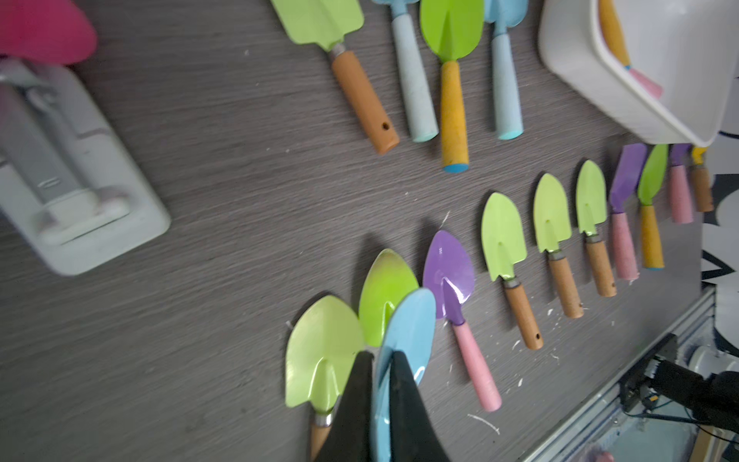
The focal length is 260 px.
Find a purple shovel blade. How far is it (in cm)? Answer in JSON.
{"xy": [447, 270], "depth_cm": 28.2}
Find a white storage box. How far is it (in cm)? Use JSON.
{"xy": [681, 35], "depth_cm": 42.1}
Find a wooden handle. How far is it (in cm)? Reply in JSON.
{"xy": [350, 74], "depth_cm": 21.0}
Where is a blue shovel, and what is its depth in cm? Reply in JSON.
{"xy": [509, 127], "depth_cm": 27.7}
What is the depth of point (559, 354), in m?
0.401
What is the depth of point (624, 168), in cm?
39.2
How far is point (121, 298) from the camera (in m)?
0.181
